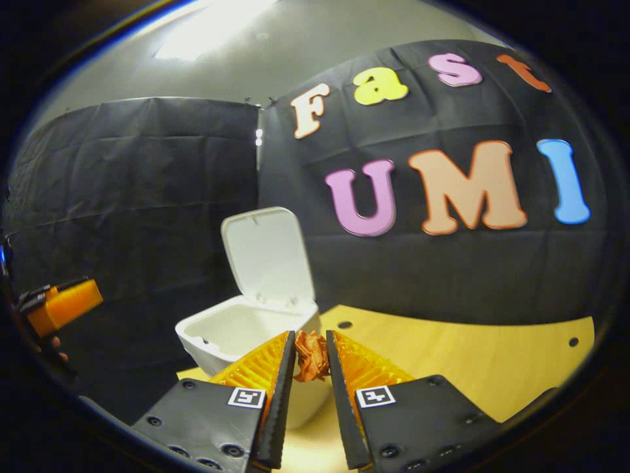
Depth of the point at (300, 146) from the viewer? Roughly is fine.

~110 centimeters

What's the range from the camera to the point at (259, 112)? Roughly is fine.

~134 centimeters

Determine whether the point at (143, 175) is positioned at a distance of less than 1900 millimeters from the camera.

yep

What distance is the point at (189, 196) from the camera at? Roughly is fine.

~108 centimeters

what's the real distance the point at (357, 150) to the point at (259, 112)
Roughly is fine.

~97 centimeters

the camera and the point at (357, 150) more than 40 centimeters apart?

yep

